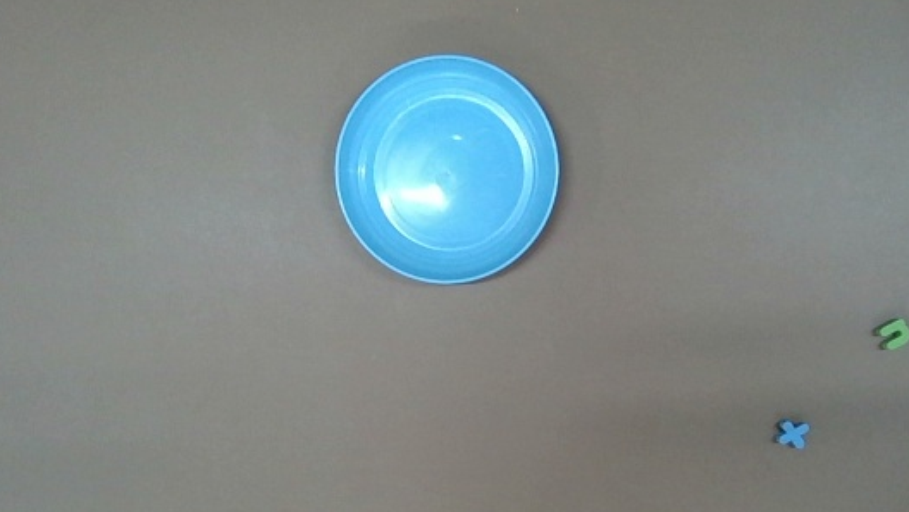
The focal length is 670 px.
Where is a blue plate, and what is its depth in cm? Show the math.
Location: (446, 174)
Opposite edges: (447, 56), (447, 283)
Apparent span = 283 - 56 = 227 px
Physical span ≈ 19.9 cm
Depth = focal length * physical span / apparent span = 670 * 19.9 / 227 = 58.7 cm
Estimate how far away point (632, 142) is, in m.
0.605
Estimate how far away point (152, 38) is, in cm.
61.3
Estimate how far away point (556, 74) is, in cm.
60.2
